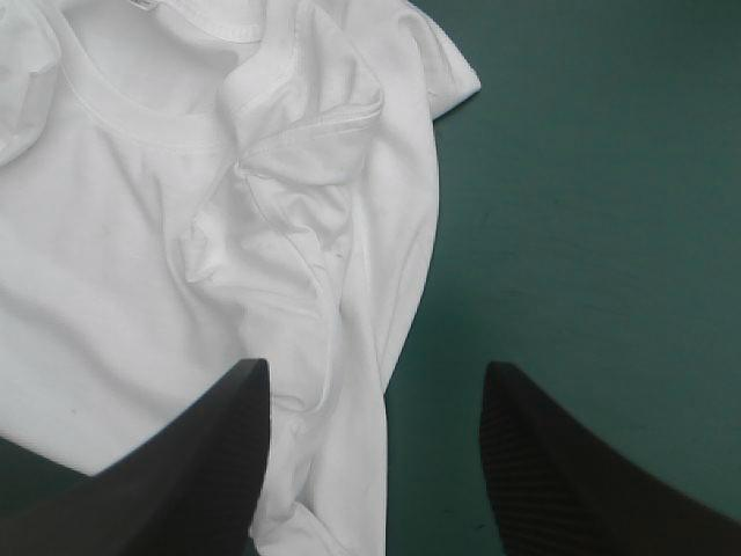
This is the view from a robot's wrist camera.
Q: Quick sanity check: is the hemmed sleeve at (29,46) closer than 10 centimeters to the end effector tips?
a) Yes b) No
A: b)
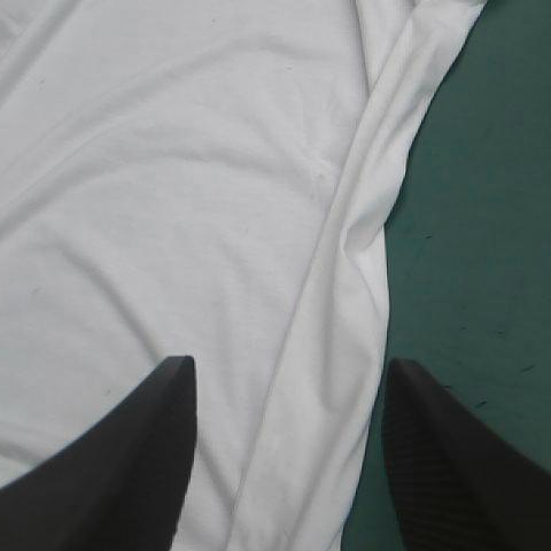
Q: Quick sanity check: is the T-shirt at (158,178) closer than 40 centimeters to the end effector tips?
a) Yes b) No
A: a)
